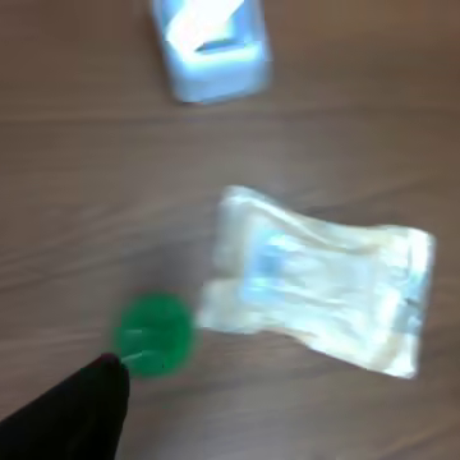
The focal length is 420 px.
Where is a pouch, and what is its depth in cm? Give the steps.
Position in the image: (316, 281)
Edges: (214, 256), (426, 307)
Size in the image = sqrt((426 - 214)^2 + (307 - 256)^2) = 218 px
Physical size ≈ 25.0 cm
Distance = focal length * physical size / size in the image = 420 * 25.0 / 218 = 48.2 cm
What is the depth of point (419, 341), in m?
0.47
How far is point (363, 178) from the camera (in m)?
0.49
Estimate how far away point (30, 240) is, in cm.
39.9
